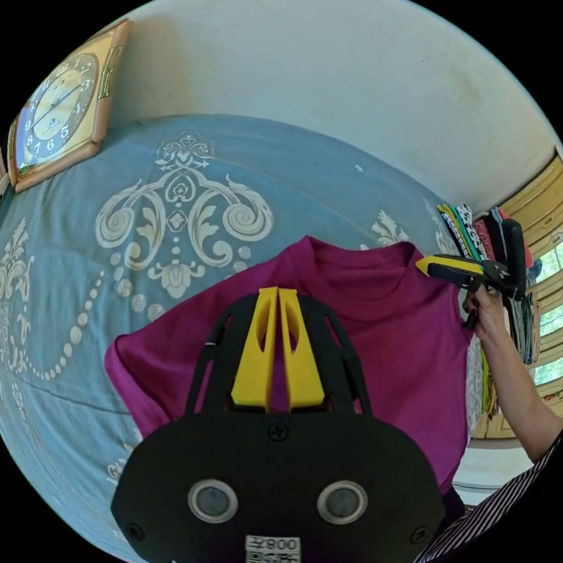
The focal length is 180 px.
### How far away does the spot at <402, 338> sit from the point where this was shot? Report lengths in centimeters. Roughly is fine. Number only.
24

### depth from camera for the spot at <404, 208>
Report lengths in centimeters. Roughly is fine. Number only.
41

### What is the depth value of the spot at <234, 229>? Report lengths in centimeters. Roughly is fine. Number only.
23

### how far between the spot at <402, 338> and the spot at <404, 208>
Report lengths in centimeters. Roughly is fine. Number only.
37

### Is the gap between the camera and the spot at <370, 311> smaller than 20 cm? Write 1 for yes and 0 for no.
0

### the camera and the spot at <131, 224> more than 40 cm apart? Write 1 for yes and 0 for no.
0

